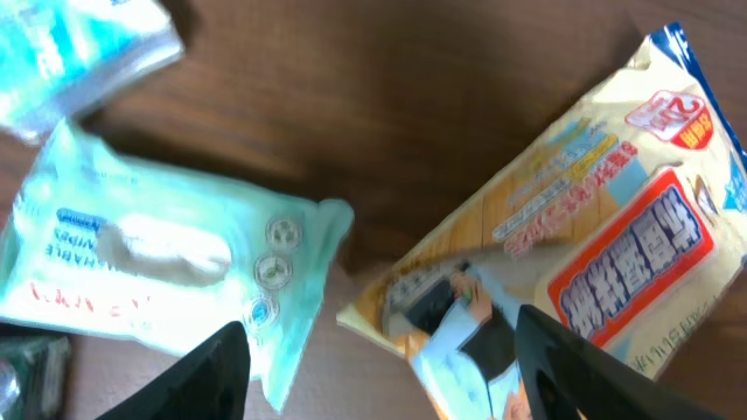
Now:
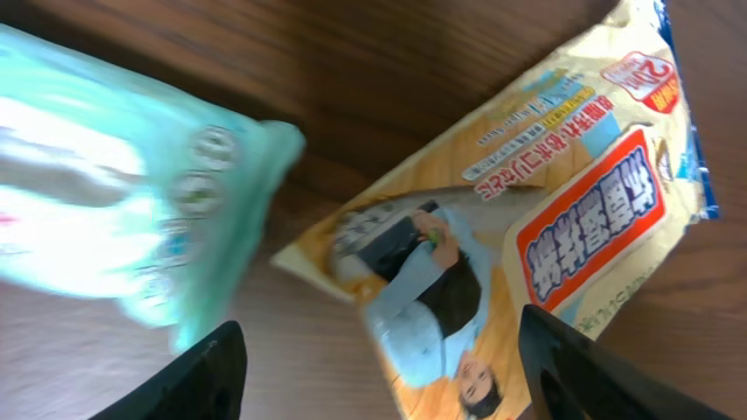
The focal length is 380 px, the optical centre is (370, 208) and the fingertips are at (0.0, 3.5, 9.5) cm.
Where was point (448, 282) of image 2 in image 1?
[485, 333]
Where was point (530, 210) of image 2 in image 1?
[559, 260]
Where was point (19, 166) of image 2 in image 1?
[149, 261]
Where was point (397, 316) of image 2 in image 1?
[441, 365]
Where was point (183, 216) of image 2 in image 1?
[263, 289]
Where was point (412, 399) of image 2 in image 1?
out of view
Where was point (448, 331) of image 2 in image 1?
[490, 377]
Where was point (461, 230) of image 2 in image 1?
[493, 285]
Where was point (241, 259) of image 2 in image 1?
[308, 321]
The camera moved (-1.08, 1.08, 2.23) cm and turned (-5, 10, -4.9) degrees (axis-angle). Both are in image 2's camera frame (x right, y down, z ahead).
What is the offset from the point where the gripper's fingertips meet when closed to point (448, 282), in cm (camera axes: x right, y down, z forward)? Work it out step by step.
Same point in image 1: (485, 333)
Lens distortion: small
Corrected for the turn = (485, 333) rotated by (5, -10, 4.9) degrees = (405, 300)
Disparity in x = 405 - 448 = -43 px
Pixels from centre = 405 - 370 = 35 px
Depth = (focal length * move right - pixels from centre * move ahead) / disparity = (380 * (-1.08) - 35 * 2.23) / (-43) = (-410.4 - 78.05) / (-43) = -488.45 / (-43) = 11.4 cm
Right of the camera = (x - centre x) * depth / focal length = (448 - 370) * 11.4 / 380 = 2.3 cm
Down from the camera = (y - centre y) * depth / focal length = (282 - 208) * 11.4 / 380 = 2.2 cm
From the fingertips = (right, down, depth) - fingertips = (2.3, 2.2, 11.4) - (0.0, 3.5, 9.5) = (2.3, -1.3, 1.9) cm
If I closed now, would that point be between the fingertips? no
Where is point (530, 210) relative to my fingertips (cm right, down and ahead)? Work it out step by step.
Same point in image 1: (559, 260)
Lens distortion: small
Corrected for the turn = (559, 260) rotated by (5, -10, 4.9) degrees = (478, 236)
Disparity in x = 478 - 530 = -52 px
Pixels from centre = 478 - 370 = 108 px
Depth = (focal length * move right - pixels from centre * move ahead) / disparity = (380 * (-1.08) - 108 * 2.23) / (-52) = (-410.4 - 240.84) / (-52) = -651.24 / (-52) = 12.5 cm
Right of the camera = (x - centre x) * depth / focal length = (530 - 370) * 12.5 / 380 = 5.3 cm
Down from the camera = (y - centre y) * depth / focal length = (210 - 208) * 12.5 / 380 = 0.1 cm
From the fingertips = (right, down, depth) - fingertips = (5.3, 0.1, 12.5) - (0.0, 3.5, 9.5) = (5.3, -3.4, 3.0) cm
If I closed now, would that point be between the fingertips? no
